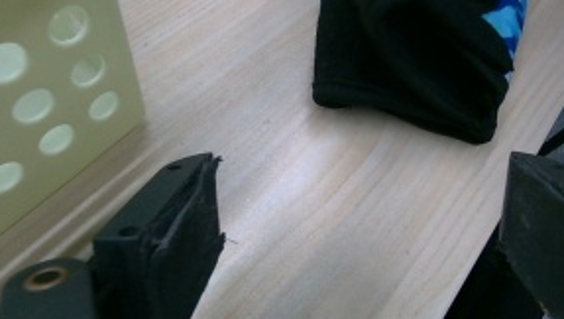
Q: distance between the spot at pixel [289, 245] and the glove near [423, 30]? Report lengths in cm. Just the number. 7.9
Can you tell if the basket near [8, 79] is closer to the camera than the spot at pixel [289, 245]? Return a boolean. True
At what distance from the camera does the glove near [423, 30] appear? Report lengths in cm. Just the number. 12.9
